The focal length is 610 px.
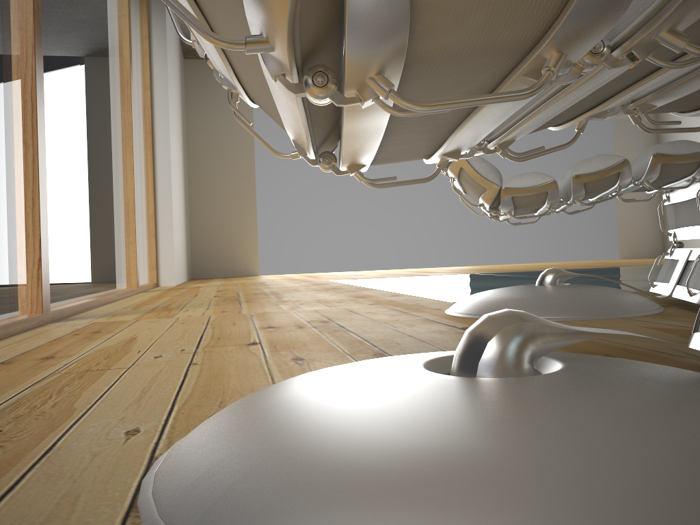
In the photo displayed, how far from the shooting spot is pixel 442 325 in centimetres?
134

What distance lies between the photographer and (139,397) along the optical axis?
731mm

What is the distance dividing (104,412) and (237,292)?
252 cm

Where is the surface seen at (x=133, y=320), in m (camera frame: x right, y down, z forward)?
(-0.64, 0.22, 1.79)

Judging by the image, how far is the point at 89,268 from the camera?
2.47 m

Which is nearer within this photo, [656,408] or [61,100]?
[656,408]

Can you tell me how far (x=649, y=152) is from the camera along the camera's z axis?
135 centimetres

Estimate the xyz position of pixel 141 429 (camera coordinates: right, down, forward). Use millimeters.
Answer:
(-202, 179, 587)

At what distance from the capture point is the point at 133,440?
1.81 ft

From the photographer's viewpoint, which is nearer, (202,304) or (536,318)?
(536,318)

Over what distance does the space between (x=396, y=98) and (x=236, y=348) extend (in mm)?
875

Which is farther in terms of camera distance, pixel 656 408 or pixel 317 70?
pixel 656 408

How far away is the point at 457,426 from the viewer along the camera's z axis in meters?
0.36

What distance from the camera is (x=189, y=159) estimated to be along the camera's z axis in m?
6.73

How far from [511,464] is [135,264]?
11.7 ft

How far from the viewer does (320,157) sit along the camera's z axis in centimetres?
63

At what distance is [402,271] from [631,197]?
3650 millimetres

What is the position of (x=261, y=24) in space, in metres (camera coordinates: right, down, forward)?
(-0.04, -0.11, 0.31)

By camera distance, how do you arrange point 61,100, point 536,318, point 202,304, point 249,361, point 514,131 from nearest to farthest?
point 536,318 → point 514,131 → point 249,361 → point 61,100 → point 202,304

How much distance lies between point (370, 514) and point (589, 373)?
23 centimetres

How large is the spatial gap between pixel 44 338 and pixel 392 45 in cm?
137

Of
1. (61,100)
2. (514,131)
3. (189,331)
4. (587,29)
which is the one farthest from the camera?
(61,100)

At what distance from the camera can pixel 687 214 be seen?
5.08 feet
